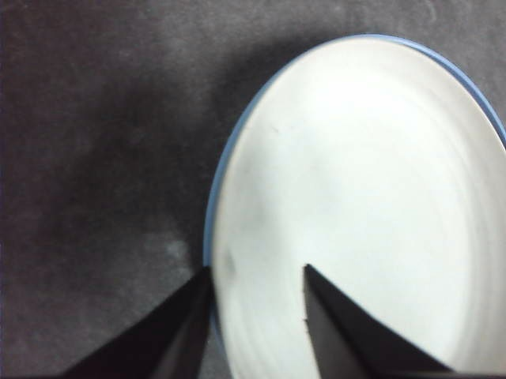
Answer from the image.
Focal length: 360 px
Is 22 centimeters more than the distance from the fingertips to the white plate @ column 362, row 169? yes
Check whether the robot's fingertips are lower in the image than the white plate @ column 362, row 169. yes
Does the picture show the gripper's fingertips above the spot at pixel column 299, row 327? yes
